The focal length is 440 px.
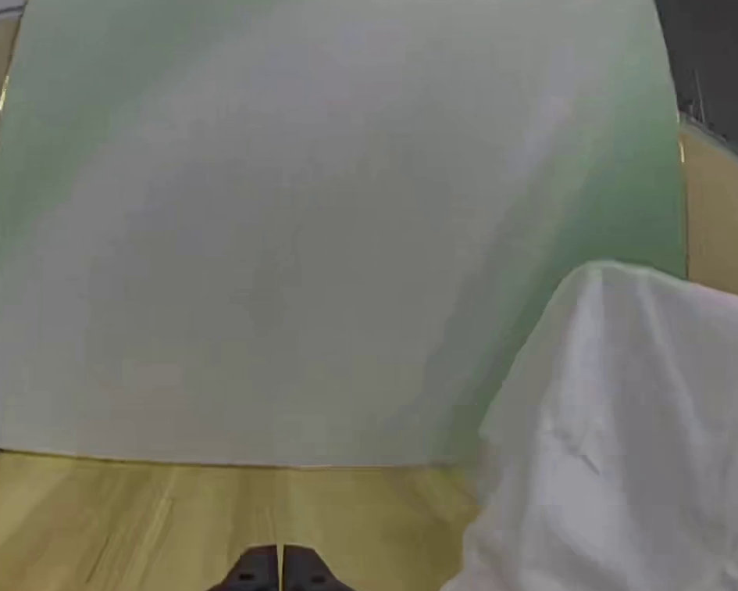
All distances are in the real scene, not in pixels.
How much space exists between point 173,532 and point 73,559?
11.0 centimetres

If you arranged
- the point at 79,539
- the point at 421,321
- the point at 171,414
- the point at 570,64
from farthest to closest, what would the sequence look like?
the point at 570,64
the point at 421,321
the point at 171,414
the point at 79,539

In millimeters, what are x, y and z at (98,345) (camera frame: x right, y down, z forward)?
(-323, 54, 462)

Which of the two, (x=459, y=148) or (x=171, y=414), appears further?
(x=459, y=148)

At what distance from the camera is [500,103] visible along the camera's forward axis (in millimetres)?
639

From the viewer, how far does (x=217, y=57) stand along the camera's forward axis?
0.515m

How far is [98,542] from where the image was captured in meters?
0.325

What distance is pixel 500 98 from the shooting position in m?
0.639

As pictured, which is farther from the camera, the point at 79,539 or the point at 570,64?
the point at 570,64

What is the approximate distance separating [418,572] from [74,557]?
0.325 meters

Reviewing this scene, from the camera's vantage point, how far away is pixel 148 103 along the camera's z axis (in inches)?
19.19

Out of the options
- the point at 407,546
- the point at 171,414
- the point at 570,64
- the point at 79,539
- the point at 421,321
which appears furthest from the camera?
the point at 570,64

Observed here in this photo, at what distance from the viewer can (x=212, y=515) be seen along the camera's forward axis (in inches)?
16.74

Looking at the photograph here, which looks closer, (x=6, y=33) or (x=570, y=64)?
(x=6, y=33)

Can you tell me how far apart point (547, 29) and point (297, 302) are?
0.656 metres

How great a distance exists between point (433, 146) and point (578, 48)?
15.92 inches

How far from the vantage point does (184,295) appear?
1.631 ft

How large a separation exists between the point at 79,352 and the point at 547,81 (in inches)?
31.81

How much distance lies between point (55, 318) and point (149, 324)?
4.88 inches

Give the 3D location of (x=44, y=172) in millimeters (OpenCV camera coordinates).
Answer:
(-395, -172, 444)

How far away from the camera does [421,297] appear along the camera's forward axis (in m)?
0.588

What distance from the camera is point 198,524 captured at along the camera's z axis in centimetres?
40.0

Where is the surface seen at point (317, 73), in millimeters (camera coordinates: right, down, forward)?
(-57, -299, 555)
